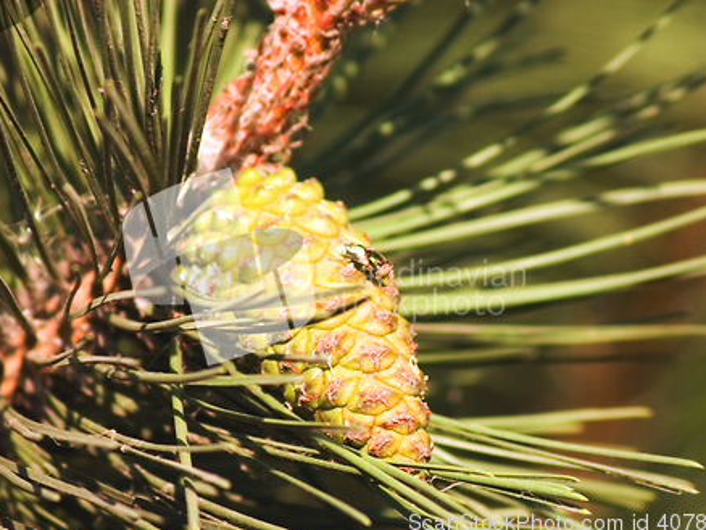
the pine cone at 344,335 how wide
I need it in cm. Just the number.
2.5
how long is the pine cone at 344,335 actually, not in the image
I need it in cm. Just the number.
5.2
